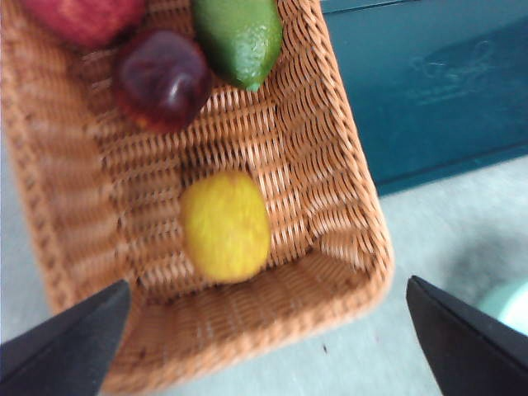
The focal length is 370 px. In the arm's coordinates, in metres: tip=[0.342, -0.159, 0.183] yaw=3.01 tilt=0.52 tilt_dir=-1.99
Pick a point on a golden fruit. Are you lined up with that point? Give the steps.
Golden fruit: pixel (224, 225)
Where the gripper would land: (243, 271)
Gap right in the image ~ -0.013 m
Gap up in the image ~ 0.027 m
Image right, in the arm's axes = (cos(yaw), sin(yaw)) = (cos(3.01), sin(3.01)) = (-0.991, 0.131)
Image up, in the arm's axes = (-sin(yaw), cos(yaw)) = (-0.131, -0.991)
Move = gap right * image right + gap up * image up = -0.013 * (-0.991, 0.131) + 0.027 * (-0.131, -0.991) = (0.009, -0.028) m
New position = tip + move = (0.342, -0.159) + (0.009, -0.028) = (0.351, -0.187) m
Distance to move = sqrt(0.009**2 + (-0.028)**2) = 0.029 m
Lined up (within 0.02 m)? 0.029 >= 0.02, so no
